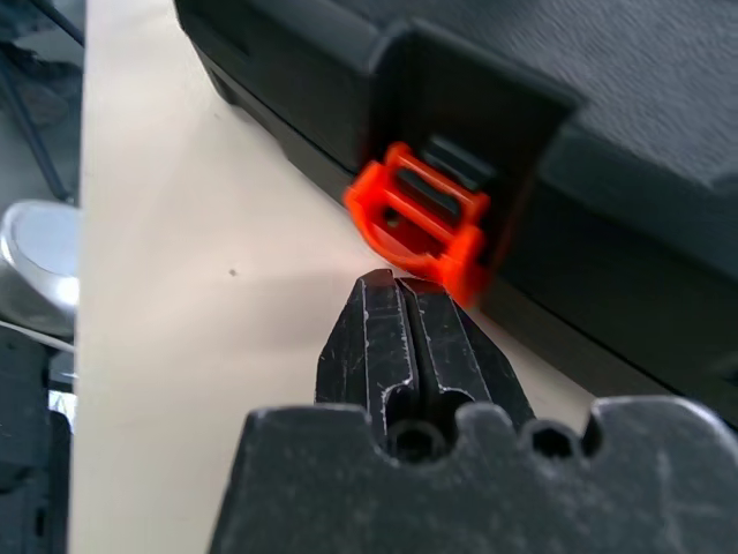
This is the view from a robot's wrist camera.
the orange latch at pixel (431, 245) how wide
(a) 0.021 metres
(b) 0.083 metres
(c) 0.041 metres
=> a
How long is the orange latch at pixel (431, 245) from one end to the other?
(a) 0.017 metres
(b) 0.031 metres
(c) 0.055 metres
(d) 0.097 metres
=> b
